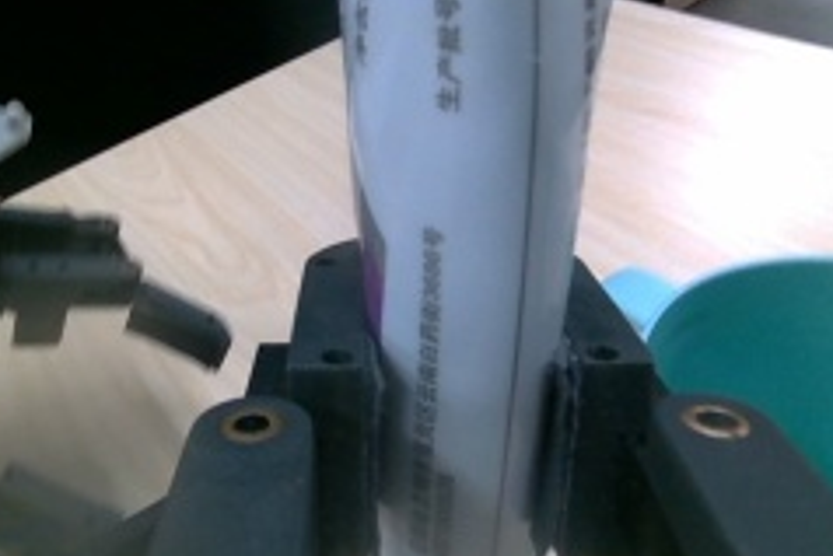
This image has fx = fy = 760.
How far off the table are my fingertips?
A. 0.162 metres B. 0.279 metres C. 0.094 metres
A.
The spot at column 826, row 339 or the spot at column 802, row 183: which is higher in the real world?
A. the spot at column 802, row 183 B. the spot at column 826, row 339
B.
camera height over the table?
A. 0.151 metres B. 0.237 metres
B.
